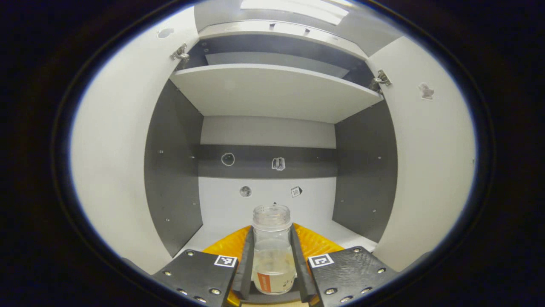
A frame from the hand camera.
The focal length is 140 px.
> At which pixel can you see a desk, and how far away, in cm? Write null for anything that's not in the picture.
null
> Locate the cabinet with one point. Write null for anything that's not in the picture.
(272, 90)
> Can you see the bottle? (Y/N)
Y
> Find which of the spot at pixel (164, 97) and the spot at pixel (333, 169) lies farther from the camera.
spot at pixel (333, 169)
